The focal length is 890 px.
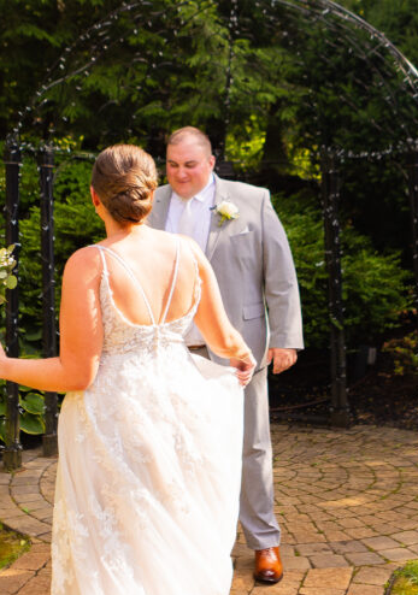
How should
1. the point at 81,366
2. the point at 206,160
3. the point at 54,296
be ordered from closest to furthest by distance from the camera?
the point at 81,366, the point at 206,160, the point at 54,296

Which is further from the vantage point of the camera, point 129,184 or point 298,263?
point 298,263

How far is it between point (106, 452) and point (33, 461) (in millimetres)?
3744

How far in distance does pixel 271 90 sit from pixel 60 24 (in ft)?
8.48

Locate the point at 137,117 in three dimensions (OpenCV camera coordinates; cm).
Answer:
(-81, -204, 1007)

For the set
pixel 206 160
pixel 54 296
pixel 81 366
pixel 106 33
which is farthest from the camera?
pixel 106 33

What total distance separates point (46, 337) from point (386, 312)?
3.16 meters

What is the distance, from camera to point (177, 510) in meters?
2.90

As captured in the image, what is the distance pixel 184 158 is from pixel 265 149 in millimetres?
7559

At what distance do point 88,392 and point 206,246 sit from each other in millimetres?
1791

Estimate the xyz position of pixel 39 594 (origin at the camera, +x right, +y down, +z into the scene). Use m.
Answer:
(-0.83, 1.44, 4.35)

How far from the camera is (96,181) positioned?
2839mm

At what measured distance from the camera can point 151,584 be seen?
2.84 meters

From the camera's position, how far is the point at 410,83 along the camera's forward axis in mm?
6048

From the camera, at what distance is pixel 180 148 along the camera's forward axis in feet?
13.9

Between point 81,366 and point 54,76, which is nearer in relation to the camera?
point 81,366

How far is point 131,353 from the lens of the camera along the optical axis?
2.88m

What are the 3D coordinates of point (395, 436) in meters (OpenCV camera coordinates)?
(1.48, 1.10, 7.18)

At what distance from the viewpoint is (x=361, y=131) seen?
877 cm

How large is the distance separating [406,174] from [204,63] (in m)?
2.96

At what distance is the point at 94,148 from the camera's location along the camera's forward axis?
10.7 meters

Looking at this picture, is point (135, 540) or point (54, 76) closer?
point (135, 540)

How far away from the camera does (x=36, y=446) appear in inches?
267
